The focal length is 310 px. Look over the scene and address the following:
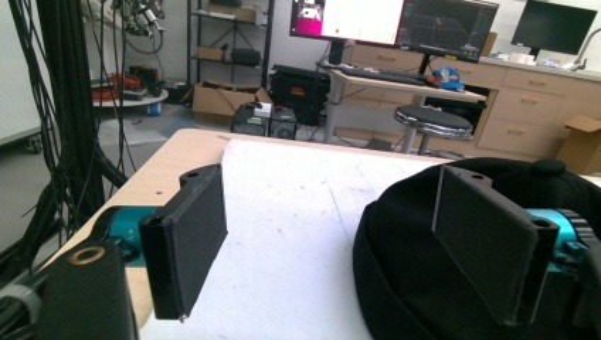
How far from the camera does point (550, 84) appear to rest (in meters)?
2.575

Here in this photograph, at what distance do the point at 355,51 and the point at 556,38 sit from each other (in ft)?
6.351

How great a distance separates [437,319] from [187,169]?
1.030 ft

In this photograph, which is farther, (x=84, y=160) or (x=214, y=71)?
(x=214, y=71)

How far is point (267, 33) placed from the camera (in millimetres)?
2853

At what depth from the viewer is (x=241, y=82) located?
3.087 metres

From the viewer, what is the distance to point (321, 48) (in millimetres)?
2980

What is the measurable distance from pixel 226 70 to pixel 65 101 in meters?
2.227

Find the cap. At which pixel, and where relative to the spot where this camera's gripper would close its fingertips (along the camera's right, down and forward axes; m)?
(425, 282), offset (0.061, 0.056, 0.059)

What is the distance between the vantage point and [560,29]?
2776 millimetres

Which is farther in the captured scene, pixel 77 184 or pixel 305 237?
pixel 77 184

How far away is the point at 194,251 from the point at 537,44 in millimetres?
3734

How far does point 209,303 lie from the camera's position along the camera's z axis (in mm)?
190

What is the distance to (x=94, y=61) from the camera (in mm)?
2370

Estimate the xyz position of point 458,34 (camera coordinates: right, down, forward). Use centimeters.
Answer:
(93.0, -79.7, 180.1)

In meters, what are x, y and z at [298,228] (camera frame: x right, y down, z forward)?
(-0.002, 0.053, 0.276)

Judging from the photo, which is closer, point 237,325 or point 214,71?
point 237,325

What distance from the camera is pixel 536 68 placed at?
8.325 ft
